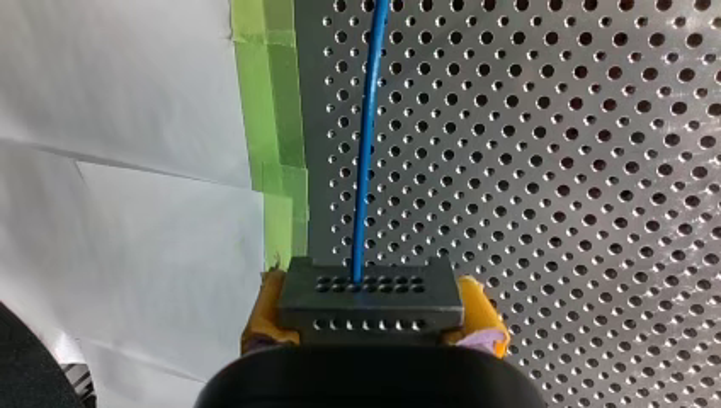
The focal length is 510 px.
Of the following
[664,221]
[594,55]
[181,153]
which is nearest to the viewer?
[594,55]

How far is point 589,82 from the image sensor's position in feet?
1.076

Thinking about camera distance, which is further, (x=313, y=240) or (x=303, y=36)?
(x=313, y=240)

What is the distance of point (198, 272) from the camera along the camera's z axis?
1.636 feet

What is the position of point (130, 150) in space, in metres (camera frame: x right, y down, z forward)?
(-0.210, -0.061, 0.464)

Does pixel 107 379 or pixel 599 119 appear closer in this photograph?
pixel 599 119

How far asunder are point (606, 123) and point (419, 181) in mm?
132

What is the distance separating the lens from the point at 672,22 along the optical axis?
0.303 meters

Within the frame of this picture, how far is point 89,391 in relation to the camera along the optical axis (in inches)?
26.20

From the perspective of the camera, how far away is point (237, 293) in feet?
1.610

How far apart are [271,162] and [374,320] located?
1.055 feet

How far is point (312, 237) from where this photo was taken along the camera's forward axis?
1.427 ft

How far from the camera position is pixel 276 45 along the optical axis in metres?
0.377

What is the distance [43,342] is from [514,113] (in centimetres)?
61.0

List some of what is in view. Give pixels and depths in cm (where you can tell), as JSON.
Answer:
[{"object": "grey connector", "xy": [371, 294], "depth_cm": 11.7}, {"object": "blue cable", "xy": [366, 128]}]

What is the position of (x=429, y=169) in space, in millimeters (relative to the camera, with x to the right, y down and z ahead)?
(50, -37, 381)

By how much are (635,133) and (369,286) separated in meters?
0.286

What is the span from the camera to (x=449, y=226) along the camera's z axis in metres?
0.395
